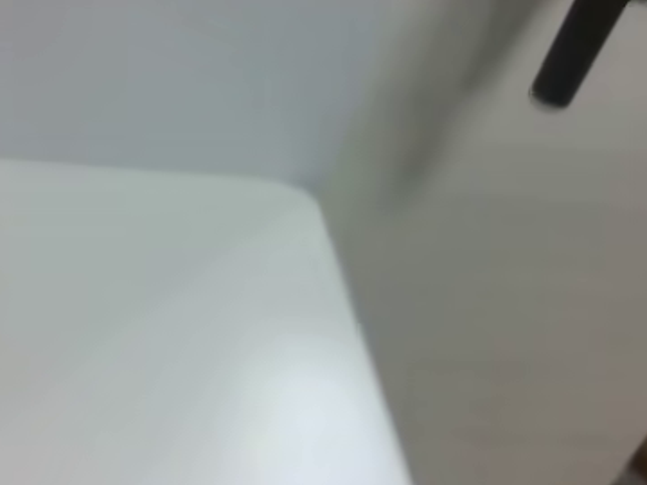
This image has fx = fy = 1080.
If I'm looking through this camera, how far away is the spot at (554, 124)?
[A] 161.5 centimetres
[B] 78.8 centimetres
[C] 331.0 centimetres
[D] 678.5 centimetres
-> B
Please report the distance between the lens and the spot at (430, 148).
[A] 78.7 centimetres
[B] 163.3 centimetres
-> A
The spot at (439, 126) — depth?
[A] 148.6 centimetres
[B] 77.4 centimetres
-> B
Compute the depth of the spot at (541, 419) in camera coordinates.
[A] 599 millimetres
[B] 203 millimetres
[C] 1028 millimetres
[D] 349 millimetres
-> C
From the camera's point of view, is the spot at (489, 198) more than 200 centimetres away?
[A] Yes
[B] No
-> B
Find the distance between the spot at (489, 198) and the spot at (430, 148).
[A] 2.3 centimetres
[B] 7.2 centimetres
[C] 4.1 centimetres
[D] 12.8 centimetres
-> B
